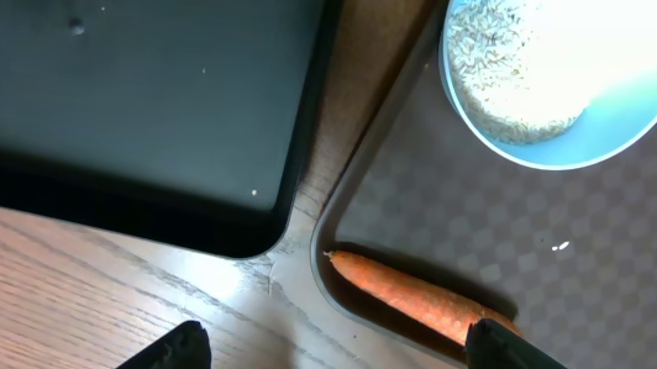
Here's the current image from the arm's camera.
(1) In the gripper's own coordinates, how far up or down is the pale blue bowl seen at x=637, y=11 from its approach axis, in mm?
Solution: Up by 69 millimetres
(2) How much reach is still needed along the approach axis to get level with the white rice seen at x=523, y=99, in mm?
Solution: 145 millimetres
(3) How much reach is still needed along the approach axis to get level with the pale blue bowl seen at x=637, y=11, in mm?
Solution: 151 millimetres
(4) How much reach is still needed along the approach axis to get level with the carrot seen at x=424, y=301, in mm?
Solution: 114 millimetres
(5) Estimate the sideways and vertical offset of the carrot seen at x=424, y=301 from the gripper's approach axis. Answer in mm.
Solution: Right by 53 millimetres, down by 85 millimetres
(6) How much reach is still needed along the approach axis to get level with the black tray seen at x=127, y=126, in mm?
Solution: 147 millimetres
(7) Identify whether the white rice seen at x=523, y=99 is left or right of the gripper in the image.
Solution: Right
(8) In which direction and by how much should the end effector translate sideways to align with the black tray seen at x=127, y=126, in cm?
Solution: Left by 11.5 centimetres
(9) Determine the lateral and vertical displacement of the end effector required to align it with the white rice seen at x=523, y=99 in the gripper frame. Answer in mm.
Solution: Right by 101 millimetres, up by 26 millimetres
